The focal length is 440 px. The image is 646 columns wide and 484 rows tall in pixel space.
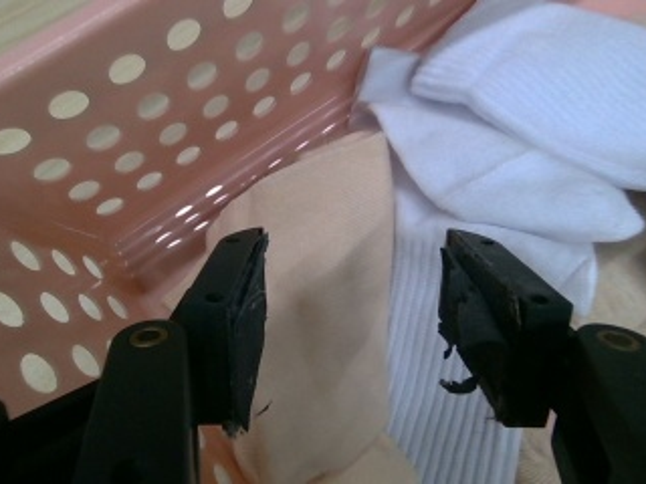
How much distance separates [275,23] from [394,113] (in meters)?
0.049

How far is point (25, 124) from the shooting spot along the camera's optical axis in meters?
0.094

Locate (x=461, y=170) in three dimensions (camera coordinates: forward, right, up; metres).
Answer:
(0.134, 0.042, 0.022)

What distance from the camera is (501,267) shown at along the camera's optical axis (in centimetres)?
8.3

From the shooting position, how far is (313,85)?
155 millimetres

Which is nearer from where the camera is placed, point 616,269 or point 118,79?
point 118,79

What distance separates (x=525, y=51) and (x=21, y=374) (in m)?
0.172

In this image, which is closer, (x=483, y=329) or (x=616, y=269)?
(x=483, y=329)

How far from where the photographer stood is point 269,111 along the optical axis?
0.496 feet

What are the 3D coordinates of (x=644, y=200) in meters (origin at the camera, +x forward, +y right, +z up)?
(0.135, 0.099, 0.013)

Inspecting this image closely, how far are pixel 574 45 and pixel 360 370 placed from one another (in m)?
0.134

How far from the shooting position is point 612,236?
123mm

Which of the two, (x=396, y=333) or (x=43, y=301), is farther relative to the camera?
(x=396, y=333)

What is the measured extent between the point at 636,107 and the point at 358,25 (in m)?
0.097

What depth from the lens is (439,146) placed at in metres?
0.138

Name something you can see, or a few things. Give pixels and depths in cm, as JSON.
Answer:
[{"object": "white sock", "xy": [517, 170], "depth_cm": 13.0}, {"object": "peach sock", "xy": [324, 303], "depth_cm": 12.6}]

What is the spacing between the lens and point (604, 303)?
0.133m

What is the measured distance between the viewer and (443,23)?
0.549 ft
